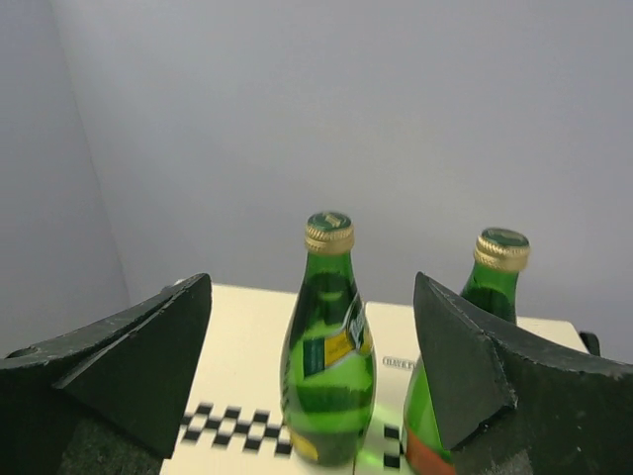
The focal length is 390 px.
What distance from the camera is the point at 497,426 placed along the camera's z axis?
0.246 feet

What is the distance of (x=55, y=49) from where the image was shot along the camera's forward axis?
0.687 m

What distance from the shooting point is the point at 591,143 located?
0.456 metres

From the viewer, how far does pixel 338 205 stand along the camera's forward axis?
24.21 inches

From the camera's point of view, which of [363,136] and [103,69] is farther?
[103,69]

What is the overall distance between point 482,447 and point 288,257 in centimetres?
61.2

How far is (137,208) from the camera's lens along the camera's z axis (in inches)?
32.04

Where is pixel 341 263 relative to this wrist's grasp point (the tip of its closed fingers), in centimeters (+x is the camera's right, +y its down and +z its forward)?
(1.6, -0.2, 7.6)

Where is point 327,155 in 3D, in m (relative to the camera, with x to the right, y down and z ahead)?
(0.006, -0.121, 0.594)

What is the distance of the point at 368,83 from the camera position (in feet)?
1.747

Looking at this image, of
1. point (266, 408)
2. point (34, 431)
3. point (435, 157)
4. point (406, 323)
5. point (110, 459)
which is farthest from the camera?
point (435, 157)

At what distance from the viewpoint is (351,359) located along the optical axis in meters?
0.239

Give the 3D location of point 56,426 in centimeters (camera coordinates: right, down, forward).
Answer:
(-4.6, 3.3, 6.6)

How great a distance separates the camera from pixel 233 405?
0.329 m

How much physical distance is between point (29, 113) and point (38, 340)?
449 mm

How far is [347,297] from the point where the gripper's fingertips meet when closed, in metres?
0.089

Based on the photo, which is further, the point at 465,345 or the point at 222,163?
the point at 222,163

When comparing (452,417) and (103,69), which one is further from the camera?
(103,69)

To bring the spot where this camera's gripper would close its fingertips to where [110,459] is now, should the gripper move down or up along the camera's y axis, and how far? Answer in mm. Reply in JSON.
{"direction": "down", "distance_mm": 30}

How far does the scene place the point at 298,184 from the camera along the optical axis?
0.631m

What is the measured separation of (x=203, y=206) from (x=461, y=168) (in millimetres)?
463

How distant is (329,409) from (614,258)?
455 mm

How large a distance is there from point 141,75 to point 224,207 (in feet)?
0.870

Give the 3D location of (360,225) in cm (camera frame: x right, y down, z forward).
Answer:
(5.8, -1.6, 61.7)

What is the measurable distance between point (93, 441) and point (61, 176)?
2.736 feet

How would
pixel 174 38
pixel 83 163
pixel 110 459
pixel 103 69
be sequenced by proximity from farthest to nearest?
pixel 83 163, pixel 103 69, pixel 174 38, pixel 110 459

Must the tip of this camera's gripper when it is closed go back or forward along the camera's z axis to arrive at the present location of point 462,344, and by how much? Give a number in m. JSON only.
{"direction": "back", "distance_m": 0.055}
